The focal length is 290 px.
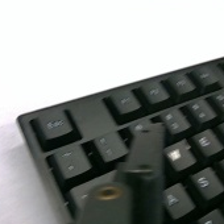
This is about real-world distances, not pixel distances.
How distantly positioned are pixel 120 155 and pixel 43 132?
38 millimetres

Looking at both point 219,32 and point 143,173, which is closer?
point 143,173

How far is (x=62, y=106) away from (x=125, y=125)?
34 millimetres

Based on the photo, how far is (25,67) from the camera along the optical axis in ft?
0.650

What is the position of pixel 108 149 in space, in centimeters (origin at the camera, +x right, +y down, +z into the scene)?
(-0.1, 1.8, 13.9)

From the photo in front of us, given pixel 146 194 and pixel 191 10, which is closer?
pixel 146 194

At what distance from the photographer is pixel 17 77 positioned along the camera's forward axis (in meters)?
0.192

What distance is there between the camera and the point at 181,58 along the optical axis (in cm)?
21.9

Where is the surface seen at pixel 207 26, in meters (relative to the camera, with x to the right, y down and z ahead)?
(0.086, -0.077, 0.250)

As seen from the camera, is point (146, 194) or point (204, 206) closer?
point (146, 194)

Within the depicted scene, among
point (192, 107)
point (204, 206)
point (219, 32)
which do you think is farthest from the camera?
point (219, 32)

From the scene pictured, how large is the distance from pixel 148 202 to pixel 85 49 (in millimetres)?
159

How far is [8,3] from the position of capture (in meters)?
0.238

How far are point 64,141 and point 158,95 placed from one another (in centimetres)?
5.7

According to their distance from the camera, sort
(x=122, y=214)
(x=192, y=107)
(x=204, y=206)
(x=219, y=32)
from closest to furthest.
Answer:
(x=122, y=214)
(x=204, y=206)
(x=192, y=107)
(x=219, y=32)

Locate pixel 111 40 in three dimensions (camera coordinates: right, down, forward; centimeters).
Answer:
(0.1, -5.4, 22.4)

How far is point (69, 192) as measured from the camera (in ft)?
0.418

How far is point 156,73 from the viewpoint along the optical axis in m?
0.206

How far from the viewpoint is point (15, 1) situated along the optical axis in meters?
0.240

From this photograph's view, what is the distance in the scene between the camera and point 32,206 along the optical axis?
14.2cm

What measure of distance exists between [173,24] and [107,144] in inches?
5.89

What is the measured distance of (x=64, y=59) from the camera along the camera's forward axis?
0.205 meters

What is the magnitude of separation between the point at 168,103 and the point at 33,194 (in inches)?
3.28
